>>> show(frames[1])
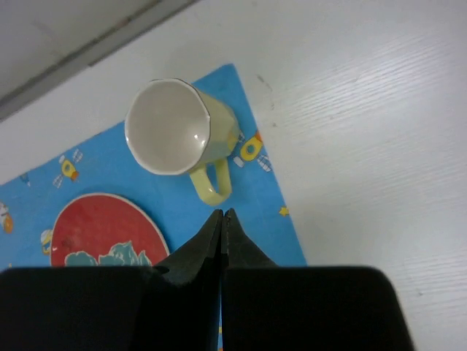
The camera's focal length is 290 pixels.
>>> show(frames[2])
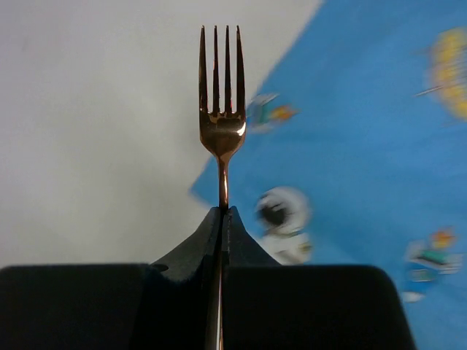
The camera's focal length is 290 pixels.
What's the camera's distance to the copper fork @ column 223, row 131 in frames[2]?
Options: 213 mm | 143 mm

143 mm

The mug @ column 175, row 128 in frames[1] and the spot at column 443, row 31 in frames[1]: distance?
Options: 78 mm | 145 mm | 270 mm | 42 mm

270 mm

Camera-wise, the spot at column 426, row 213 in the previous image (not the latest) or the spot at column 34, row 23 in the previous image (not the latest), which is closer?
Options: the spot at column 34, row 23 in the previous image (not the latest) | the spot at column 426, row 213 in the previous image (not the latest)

the spot at column 426, row 213 in the previous image (not the latest)

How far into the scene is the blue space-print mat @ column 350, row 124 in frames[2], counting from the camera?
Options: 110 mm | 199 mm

199 mm

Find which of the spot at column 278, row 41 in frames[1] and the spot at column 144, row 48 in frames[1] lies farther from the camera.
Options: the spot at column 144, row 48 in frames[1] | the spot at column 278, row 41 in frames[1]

the spot at column 144, row 48 in frames[1]

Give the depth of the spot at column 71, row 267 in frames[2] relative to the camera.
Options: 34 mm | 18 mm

34 mm

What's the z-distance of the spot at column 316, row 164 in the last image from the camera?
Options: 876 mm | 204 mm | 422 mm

204 mm

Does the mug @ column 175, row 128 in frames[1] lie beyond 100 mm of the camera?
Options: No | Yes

Yes

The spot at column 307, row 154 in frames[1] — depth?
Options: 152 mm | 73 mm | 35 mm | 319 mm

319 mm

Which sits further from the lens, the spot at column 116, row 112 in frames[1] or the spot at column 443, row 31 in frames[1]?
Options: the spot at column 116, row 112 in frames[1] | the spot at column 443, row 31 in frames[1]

the spot at column 116, row 112 in frames[1]

